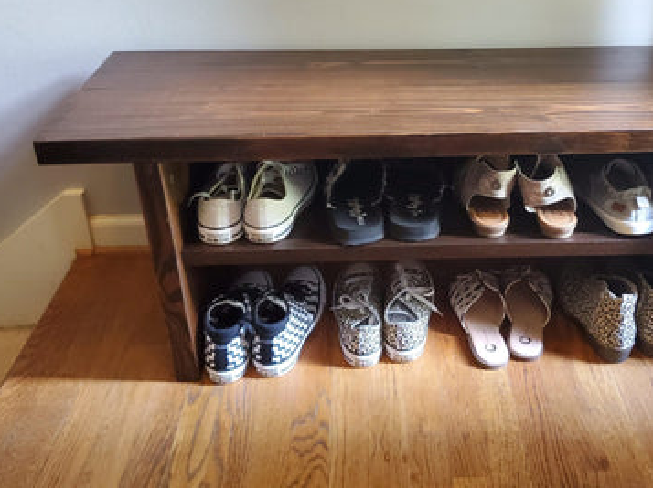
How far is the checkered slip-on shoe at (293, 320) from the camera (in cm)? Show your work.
Edges: (314, 266), (257, 373)
Real span parallel to the image plane ~ 24.7 cm
Span in the image = sqrt((314 - 257)**2 + (373 - 266)**2) = 121 px
Focal length ~ 760 px
Depth = focal length * real span / span in the image = 760 * 24.7 / 121 = 155.1 cm
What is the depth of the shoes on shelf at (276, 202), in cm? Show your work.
Edges: (271, 160), (271, 244)
Real span parallel to the image plane ~ 16.0 cm
Span in the image = 244 - 160 = 84 px
Depth = focal length * real span / span in the image = 760 * 16.0 / 84 = 144.8 cm
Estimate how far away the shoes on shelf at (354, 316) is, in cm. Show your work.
Edges: (351, 264), (362, 368)
Real span parallel to the image plane ~ 21.6 cm
Span in the image = sqrt((362 - 351)**2 + (368 - 264)**2) = 105 px
Depth = focal length * real span / span in the image = 760 * 21.6 / 105 = 156.3 cm
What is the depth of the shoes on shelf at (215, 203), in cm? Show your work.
Edges: (220, 164), (220, 245)
Real span parallel to the image plane ~ 15.1 cm
Span in the image = 245 - 164 = 81 px
Depth = focal length * real span / span in the image = 760 * 15.1 / 81 = 141.7 cm
